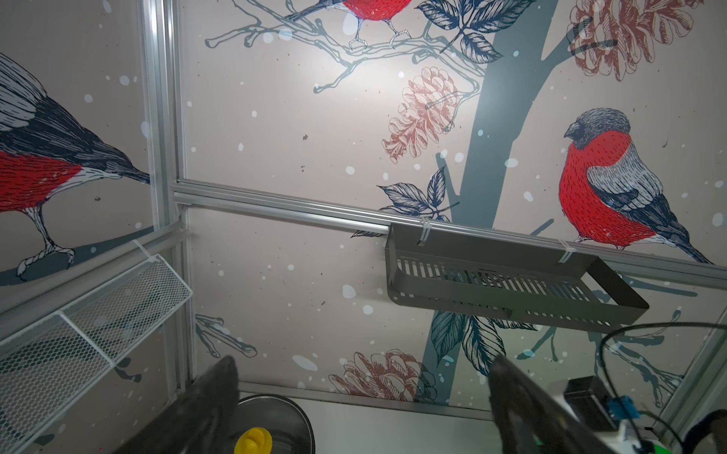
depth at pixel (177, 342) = 54.9cm
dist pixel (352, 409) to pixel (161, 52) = 72.6cm
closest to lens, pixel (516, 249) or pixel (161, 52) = pixel (161, 52)
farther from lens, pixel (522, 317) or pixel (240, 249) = pixel (240, 249)
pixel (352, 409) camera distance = 57.2cm
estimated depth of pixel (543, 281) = 48.7cm
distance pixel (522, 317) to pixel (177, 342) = 67.3cm
